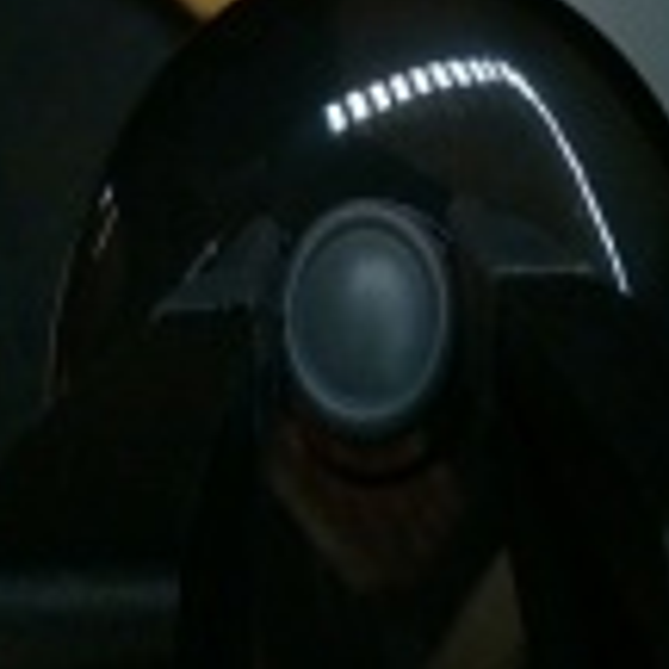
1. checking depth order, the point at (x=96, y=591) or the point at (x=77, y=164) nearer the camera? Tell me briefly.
Going with the point at (x=96, y=591).
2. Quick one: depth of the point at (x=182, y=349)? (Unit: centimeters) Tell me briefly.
The point at (x=182, y=349) sits about 10.5 centimeters away.
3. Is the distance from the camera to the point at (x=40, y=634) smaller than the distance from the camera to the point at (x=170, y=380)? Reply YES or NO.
YES
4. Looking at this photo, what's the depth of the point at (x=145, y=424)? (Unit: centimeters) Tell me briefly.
The camera is 9.2 centimeters from the point at (x=145, y=424).
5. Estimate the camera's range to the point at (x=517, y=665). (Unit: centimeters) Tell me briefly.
The camera is 13.7 centimeters from the point at (x=517, y=665).
